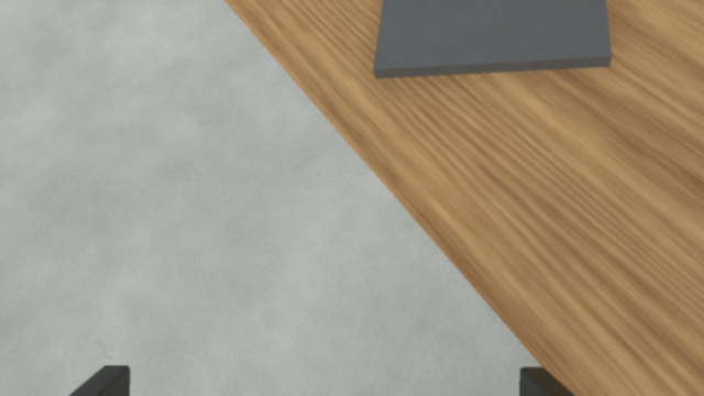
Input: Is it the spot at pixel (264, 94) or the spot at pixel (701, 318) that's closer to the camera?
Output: the spot at pixel (701, 318)
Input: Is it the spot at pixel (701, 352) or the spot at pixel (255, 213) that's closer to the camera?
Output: the spot at pixel (701, 352)
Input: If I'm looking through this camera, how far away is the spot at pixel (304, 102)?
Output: 20.5 centimeters
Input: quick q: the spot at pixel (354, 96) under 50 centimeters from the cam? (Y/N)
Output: Y
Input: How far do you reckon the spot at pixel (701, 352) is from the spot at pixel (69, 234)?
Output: 20.4 centimeters
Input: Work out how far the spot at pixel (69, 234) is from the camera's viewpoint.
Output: 20.1 centimeters
